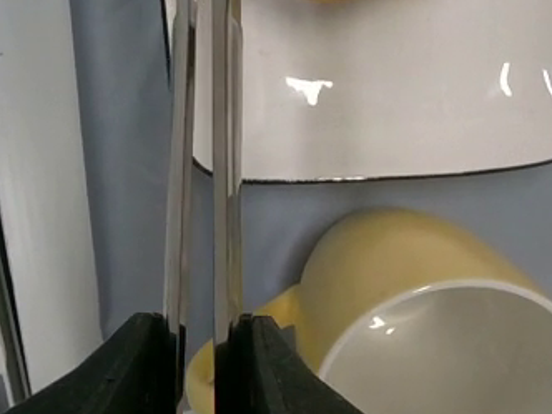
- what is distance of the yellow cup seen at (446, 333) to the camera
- 23.8 centimeters.
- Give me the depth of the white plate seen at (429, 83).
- 23.8 centimeters.
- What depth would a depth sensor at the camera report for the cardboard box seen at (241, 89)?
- Cardboard box not found.
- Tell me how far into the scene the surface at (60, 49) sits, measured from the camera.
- 24.7 centimeters.
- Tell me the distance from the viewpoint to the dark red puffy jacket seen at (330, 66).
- Not visible.
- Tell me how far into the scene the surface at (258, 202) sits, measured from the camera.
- 26.2 centimeters.
